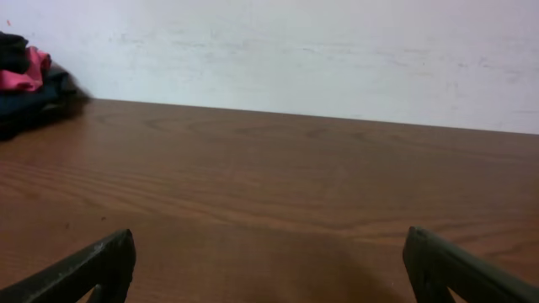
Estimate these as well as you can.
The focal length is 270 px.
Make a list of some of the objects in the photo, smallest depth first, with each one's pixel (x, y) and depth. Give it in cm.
dark folded cloth: [18, 111], 47.1 cm
pink cloth: [32, 80], 48.4 cm

